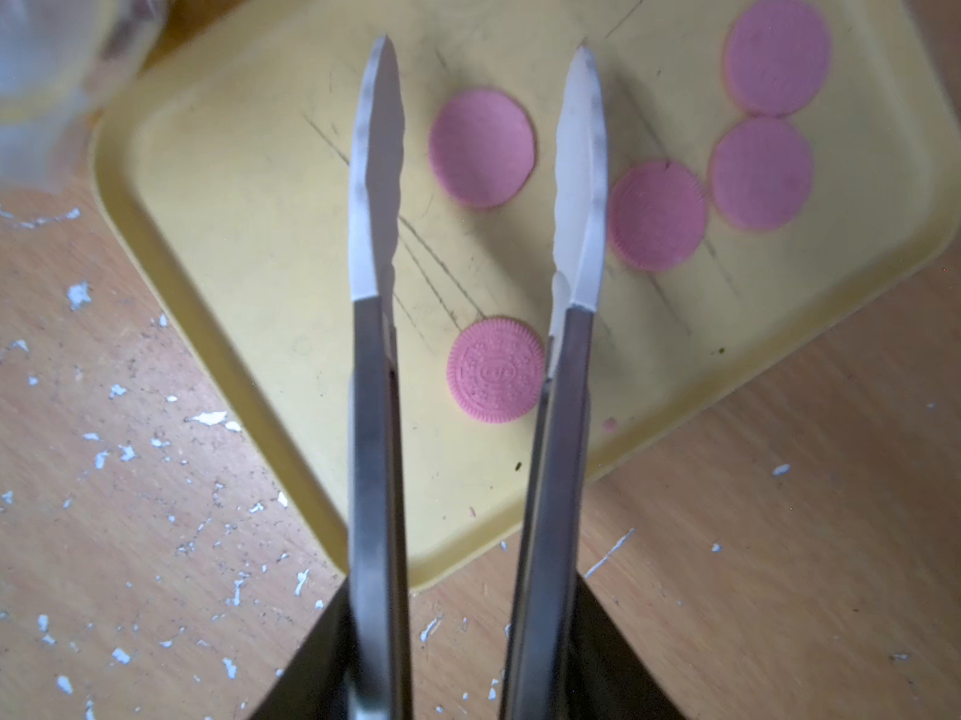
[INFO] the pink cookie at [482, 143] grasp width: 43 millimeters
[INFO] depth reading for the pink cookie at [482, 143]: 165 millimeters
